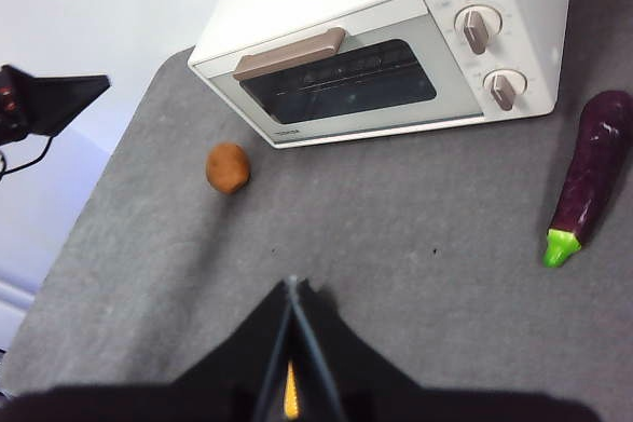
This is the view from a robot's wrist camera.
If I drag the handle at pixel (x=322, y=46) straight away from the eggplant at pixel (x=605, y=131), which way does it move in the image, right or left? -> left
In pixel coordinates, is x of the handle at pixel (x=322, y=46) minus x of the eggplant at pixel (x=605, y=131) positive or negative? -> negative
